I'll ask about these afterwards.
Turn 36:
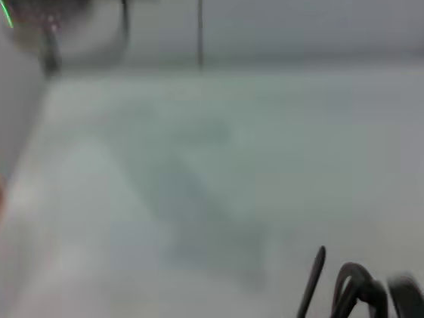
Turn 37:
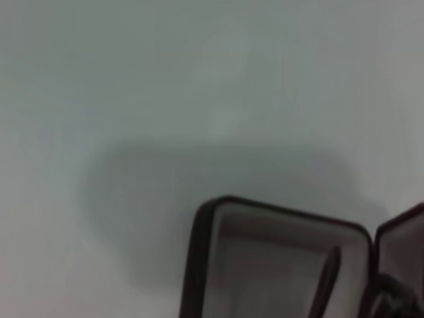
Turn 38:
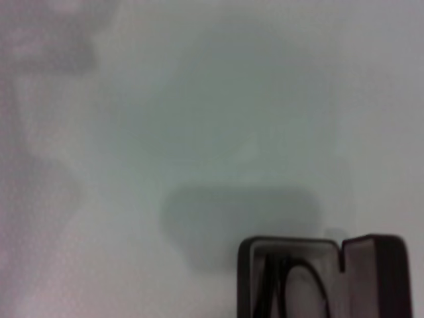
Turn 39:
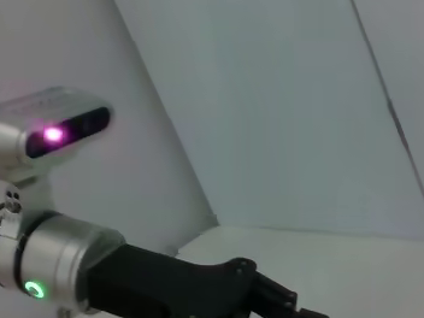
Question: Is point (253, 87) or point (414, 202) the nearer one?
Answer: Point (414, 202)

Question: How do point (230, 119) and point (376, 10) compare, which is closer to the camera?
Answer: Point (376, 10)

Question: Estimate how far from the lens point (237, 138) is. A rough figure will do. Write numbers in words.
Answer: Ninety-two centimetres

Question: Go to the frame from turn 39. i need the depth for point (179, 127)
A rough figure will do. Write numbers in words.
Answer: One hundred two centimetres

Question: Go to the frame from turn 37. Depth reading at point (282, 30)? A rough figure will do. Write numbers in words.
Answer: Twenty-six centimetres

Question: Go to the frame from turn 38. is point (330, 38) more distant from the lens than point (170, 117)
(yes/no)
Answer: Yes

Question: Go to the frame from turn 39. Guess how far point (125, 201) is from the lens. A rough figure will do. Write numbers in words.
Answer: One hundred five centimetres

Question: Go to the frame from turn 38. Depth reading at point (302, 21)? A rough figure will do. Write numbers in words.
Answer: Twenty-seven centimetres

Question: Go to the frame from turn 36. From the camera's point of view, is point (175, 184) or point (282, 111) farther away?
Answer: Point (282, 111)

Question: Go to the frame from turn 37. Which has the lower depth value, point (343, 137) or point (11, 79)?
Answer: Point (11, 79)

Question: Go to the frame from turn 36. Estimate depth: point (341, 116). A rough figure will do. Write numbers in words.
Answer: Sixty-two centimetres

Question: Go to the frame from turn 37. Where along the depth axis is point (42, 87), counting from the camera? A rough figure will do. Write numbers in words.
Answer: Twenty-two centimetres

